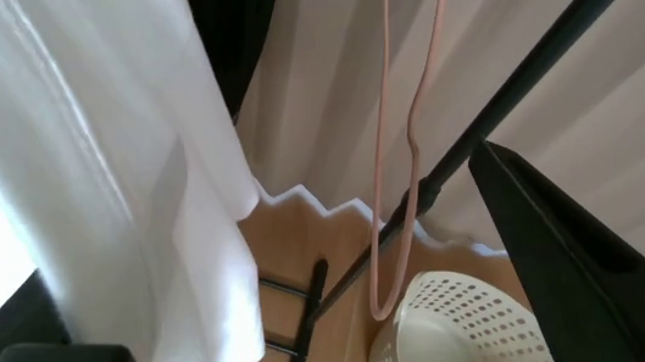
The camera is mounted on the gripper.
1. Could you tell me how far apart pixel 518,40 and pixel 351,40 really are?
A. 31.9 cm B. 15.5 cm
A. 31.9 cm
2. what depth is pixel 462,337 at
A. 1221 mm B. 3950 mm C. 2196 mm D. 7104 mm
A. 1221 mm
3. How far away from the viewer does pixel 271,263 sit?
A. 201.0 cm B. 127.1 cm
B. 127.1 cm
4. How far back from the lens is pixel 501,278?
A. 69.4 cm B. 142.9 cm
B. 142.9 cm
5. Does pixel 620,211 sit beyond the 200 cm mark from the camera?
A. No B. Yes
A. No
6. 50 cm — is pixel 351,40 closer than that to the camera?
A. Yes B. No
B. No
